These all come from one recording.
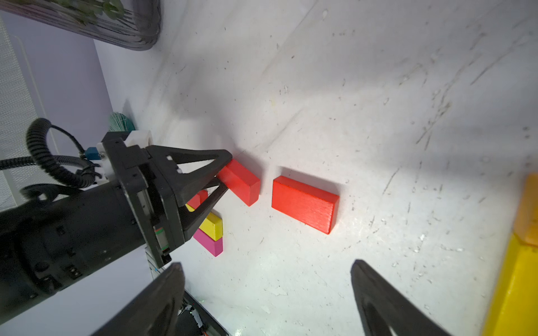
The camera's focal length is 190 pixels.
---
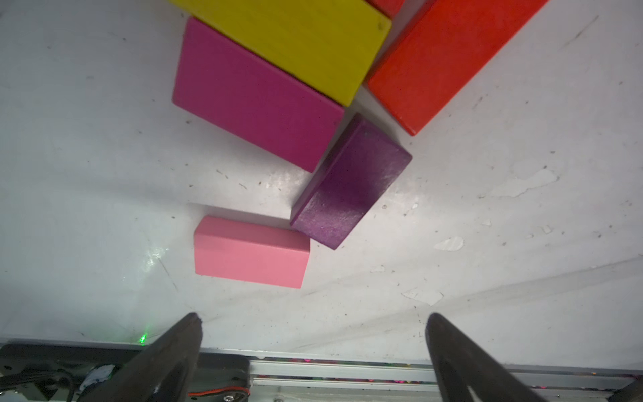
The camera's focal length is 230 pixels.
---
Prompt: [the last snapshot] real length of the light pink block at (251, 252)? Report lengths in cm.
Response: 6.0 cm

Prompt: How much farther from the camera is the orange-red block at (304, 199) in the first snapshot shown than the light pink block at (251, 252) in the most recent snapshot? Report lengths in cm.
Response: 4.1 cm

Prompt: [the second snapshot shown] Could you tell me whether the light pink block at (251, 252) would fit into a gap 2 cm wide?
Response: no

